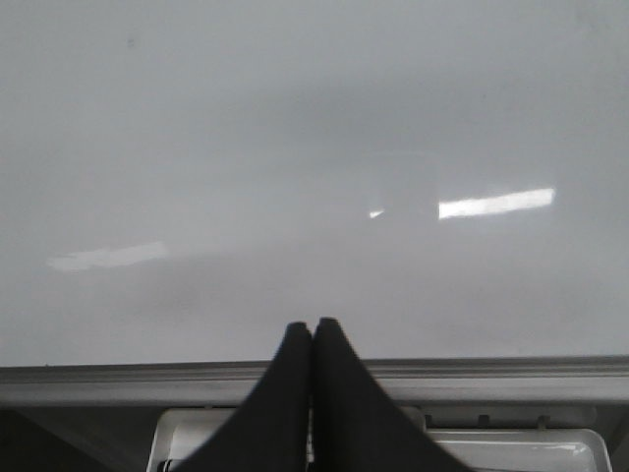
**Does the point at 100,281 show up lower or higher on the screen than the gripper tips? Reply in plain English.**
The point at 100,281 is higher in the image.

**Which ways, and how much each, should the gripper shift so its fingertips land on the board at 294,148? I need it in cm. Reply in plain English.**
Looks like 1 cm left, 3 cm up and 11 cm forward.

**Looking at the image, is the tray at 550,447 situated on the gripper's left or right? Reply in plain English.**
I'm going with right.

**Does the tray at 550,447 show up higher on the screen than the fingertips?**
No.

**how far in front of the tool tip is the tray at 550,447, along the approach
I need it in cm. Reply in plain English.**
15 cm along the approach axis.

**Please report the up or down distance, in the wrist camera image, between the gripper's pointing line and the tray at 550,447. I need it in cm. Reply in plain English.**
Target offset 18 cm down.

